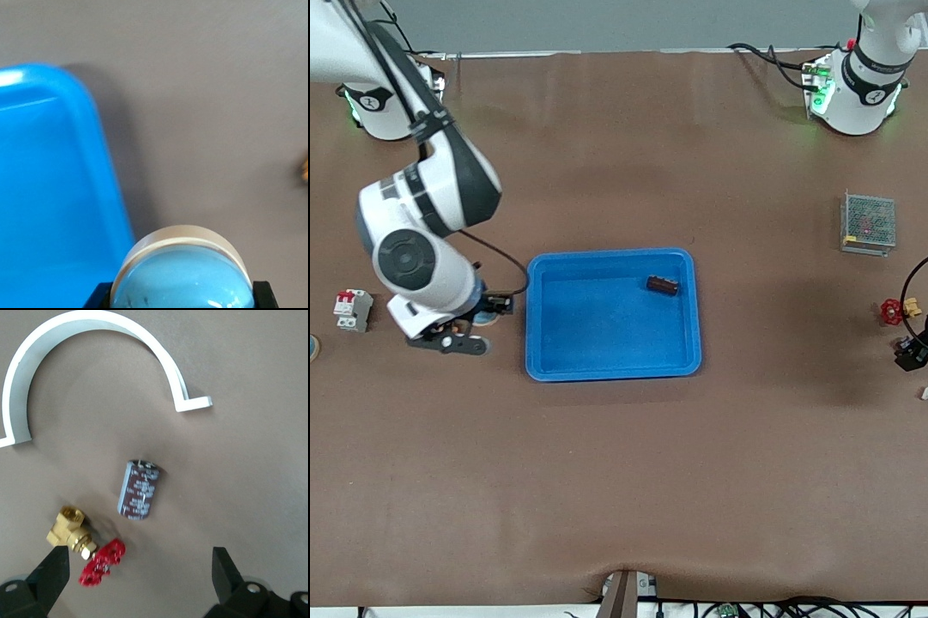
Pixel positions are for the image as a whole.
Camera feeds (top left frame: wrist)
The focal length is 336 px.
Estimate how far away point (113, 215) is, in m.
0.243
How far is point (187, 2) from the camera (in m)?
0.231
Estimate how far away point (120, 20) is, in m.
0.232
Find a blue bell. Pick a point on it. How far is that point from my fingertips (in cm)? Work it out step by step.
Where the fingertips would meet: pixel (183, 295), depth ~ 16.4 cm
Blue bell: pixel (183, 304), depth ~ 11.8 cm
Forward = object depth - fingertip depth = 11.8 - 16.4 = -4.6 cm
Right of the fingertips ~ 0.3 cm
Down from the fingertips ~ -1.3 cm
Straight-line distance = sqrt(forward**2 + right**2 + down**2) = sqrt((-4.6)**2 + 0.3**2 + (-1.3)**2) = 4.8 cm
